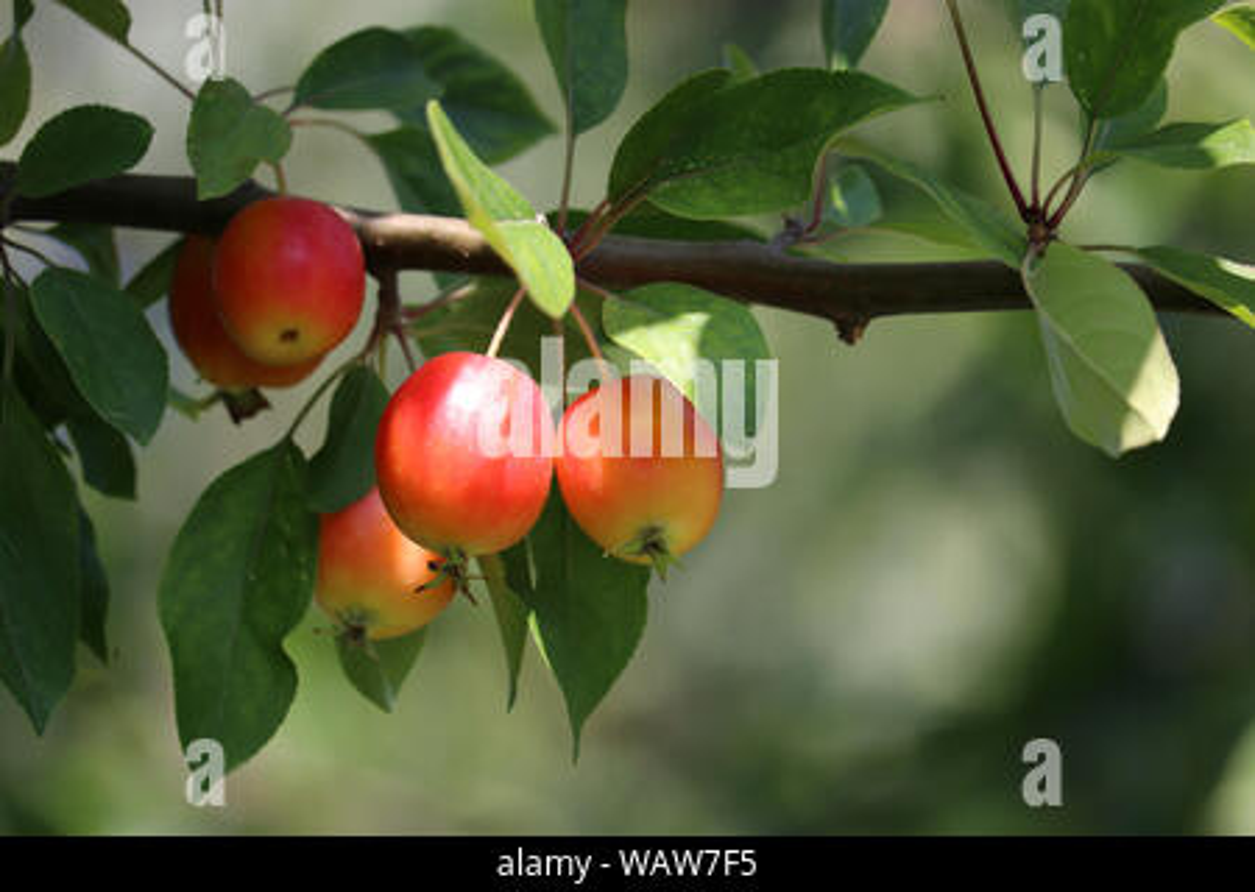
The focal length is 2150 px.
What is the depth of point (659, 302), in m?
0.36
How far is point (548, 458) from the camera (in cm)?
36.2
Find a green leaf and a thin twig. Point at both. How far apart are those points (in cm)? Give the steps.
Green leaf: pixel (241, 600), depth ~ 40.2 cm
Thin twig: pixel (567, 179), depth ~ 40.4 cm
Offset in the image plane ~ 10.0 cm
Depth offset = 40.4 - 40.2 = 0.2 cm
Total distance = sqrt(offset in the image plane**2 + depth offset**2) = sqrt(10.0**2 + 0.2**2) = 10.0 cm
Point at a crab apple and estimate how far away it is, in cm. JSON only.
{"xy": [467, 455], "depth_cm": 35.3}
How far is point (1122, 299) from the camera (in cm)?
34.0
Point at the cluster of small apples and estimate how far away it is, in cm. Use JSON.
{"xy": [439, 427], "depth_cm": 35.4}
